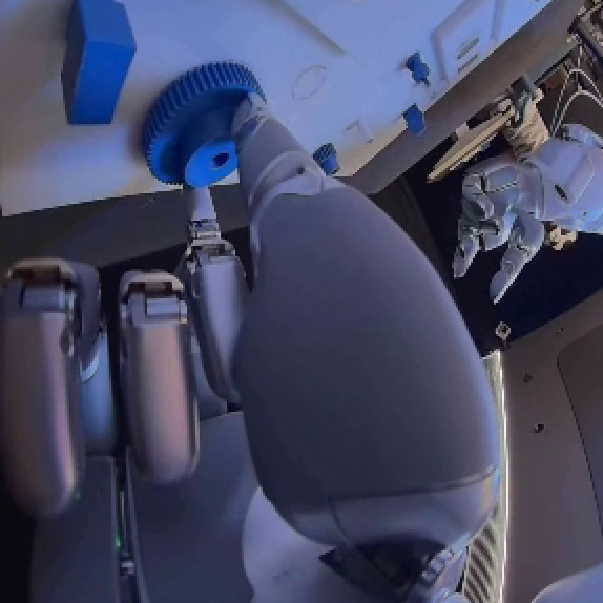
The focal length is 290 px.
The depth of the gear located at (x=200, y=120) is 10 centimetres.
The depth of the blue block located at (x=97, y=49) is 4 centimetres.
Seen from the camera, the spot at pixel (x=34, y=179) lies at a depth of 8 centimetres.
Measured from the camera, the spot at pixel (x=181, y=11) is 6 centimetres away.
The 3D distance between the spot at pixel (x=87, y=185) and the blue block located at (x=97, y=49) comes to 10 centimetres.
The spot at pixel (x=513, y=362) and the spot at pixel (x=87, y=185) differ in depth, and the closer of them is the spot at pixel (x=87, y=185).
